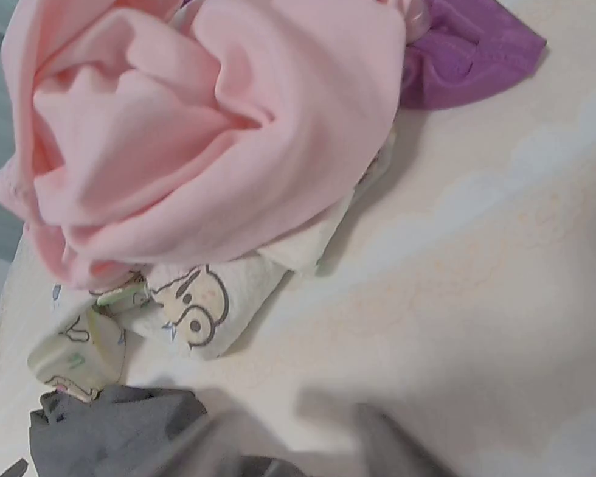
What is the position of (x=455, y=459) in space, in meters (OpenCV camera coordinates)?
(0.043, 0.059, 0.069)

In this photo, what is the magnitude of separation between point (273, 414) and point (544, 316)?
0.311ft

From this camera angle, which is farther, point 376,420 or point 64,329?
point 64,329

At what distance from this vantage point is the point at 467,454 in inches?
2.67

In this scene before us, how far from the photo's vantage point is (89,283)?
12.6 cm

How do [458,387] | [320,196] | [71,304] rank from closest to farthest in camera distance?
[458,387] < [320,196] < [71,304]

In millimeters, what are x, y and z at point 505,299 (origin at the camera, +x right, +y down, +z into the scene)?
(58, 17, 78)

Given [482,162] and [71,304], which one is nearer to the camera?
[482,162]

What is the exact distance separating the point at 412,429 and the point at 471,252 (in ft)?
0.18

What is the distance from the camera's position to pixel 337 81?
0.295ft

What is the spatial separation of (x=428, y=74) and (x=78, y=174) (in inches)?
4.95

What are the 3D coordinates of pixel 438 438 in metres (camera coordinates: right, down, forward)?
(0.039, 0.055, 0.074)

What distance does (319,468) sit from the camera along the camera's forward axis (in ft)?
0.29

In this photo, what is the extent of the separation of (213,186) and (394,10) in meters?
0.09

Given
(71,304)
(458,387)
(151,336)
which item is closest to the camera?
(458,387)

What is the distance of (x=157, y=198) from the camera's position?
0.09 meters

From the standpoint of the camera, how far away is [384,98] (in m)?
0.10

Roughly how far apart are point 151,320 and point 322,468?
0.405 ft

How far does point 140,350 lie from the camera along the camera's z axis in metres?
0.18

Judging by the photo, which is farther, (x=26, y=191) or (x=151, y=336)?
(x=151, y=336)

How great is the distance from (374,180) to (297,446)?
10.1cm

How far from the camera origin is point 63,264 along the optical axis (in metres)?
0.13

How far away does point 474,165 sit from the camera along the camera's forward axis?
9.8 centimetres
